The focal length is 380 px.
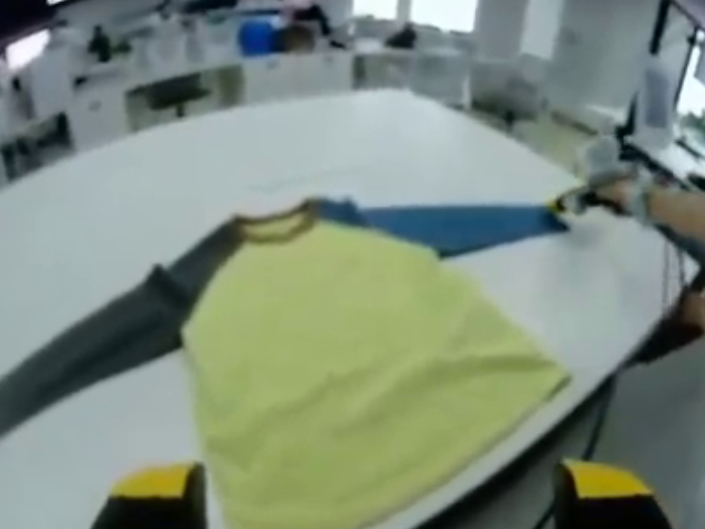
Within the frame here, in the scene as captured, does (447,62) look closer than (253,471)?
No

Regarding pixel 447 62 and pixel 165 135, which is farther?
pixel 447 62

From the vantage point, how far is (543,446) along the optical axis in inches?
12.08

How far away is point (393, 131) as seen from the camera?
911 mm

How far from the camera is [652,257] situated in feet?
1.826

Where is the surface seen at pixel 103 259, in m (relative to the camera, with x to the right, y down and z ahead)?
(-0.385, -0.020, 0.488)

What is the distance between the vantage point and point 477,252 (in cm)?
52.5

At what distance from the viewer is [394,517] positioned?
0.245 m

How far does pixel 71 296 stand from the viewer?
16.69 inches

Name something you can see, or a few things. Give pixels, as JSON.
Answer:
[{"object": "white table", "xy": [9, 268]}]

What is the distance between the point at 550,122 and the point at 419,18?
2.457m

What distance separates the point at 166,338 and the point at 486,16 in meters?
4.815

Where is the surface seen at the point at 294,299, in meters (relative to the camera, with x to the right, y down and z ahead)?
(-0.068, 0.040, 0.430)

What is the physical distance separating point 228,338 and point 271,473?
15.5cm

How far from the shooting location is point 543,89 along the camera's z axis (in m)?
2.881

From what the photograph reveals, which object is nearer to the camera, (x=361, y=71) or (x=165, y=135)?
(x=165, y=135)

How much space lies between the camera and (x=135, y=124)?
7.107 ft

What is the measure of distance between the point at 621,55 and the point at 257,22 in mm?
3997
